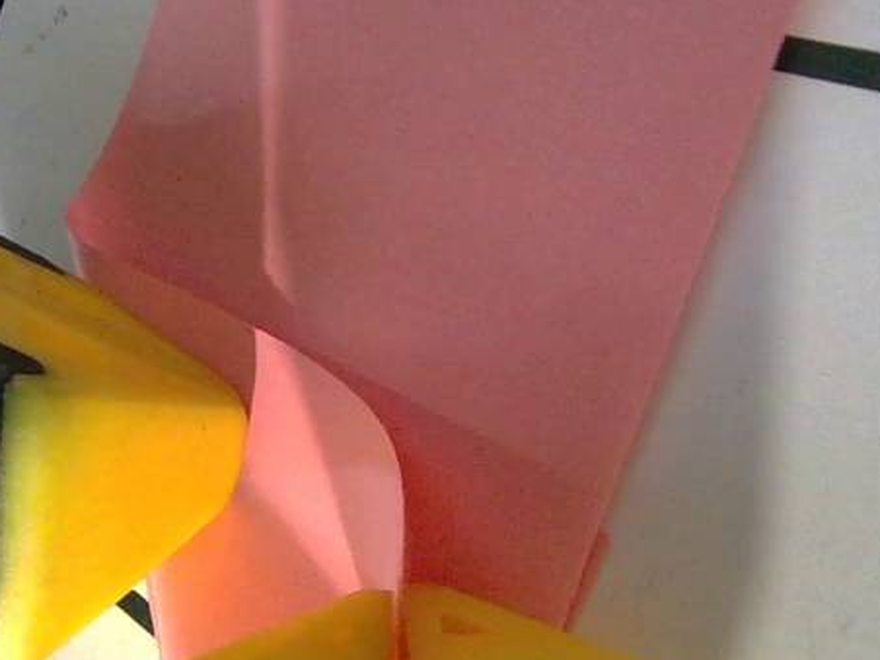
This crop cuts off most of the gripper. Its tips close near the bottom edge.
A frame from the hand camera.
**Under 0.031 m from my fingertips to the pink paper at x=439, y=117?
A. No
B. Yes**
A.

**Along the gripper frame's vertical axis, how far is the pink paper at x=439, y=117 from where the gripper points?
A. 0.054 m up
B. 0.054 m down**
A.

